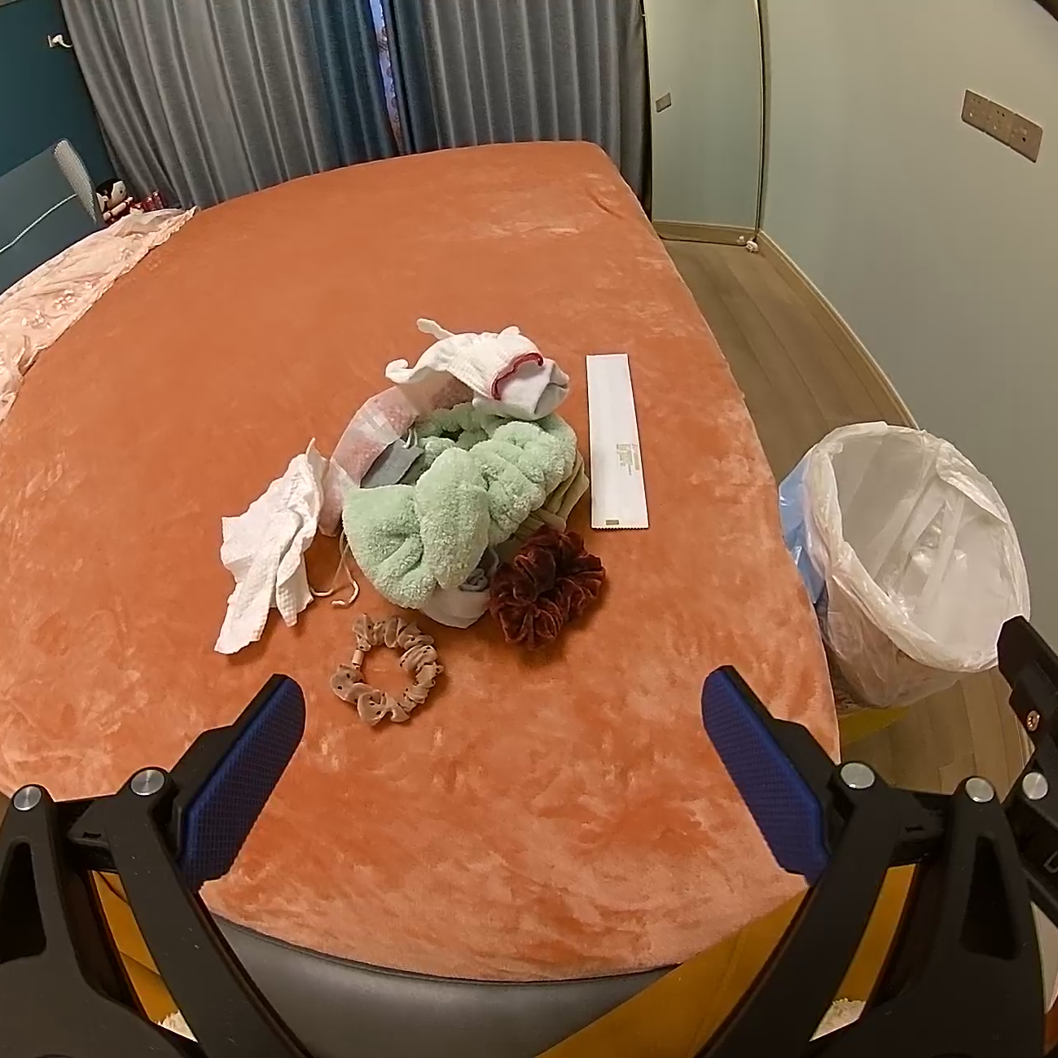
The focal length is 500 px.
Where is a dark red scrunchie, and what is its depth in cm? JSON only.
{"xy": [549, 581], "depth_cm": 31.8}
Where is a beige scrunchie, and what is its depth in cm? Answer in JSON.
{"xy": [391, 633], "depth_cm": 32.8}
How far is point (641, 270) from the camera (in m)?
0.62
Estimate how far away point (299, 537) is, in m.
0.35
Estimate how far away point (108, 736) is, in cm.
29.7
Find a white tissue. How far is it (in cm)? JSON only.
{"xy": [264, 545], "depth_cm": 36.2}
